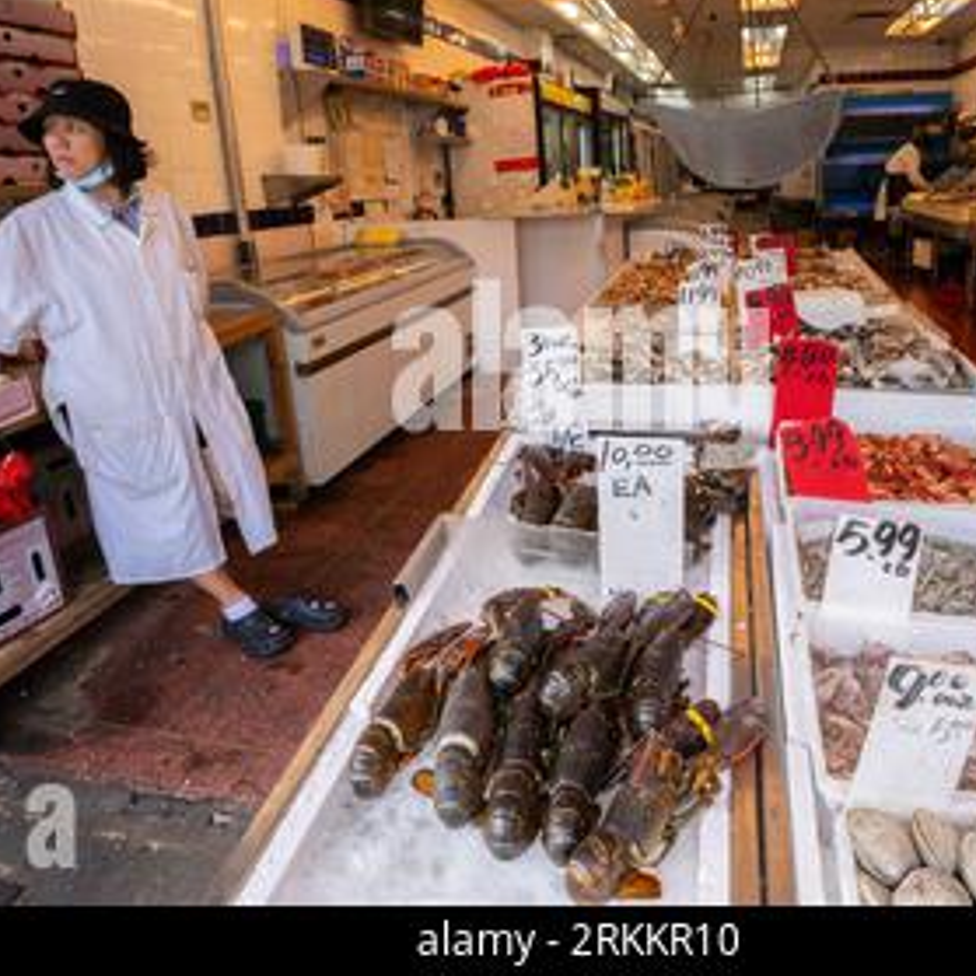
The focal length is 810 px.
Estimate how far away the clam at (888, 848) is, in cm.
93.9
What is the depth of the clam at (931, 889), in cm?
89.3
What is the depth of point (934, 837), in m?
0.950
